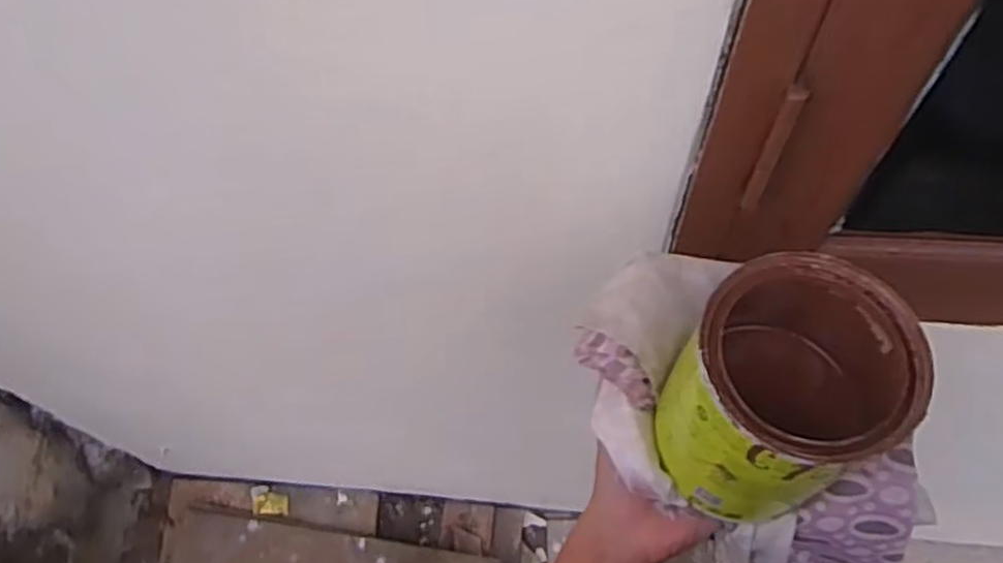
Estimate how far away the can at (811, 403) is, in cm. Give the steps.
Opposite edges: (658, 392), (931, 392)
Physical span ≈ 14.2 cm
Span in the image = 931 − 658 = 273 px
Focal length ≈ 780 px
Depth = focal length × physical span / span in the image = 780 × 14.2 / 273 = 40.6 cm
